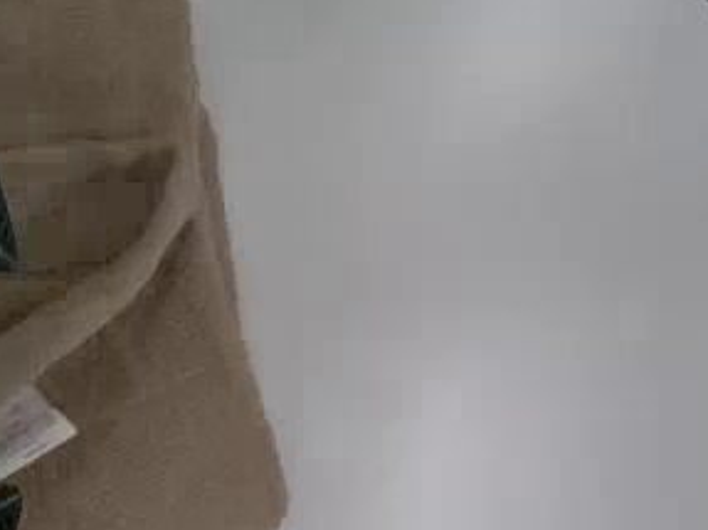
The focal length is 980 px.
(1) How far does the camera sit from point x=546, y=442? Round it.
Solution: The camera's distance to point x=546, y=442 comes out to 47 cm.
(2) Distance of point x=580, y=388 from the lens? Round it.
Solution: Measured from the camera, point x=580, y=388 is 51 cm away.
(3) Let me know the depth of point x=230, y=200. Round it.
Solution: In this image, the depth of point x=230, y=200 is roughly 42 cm.
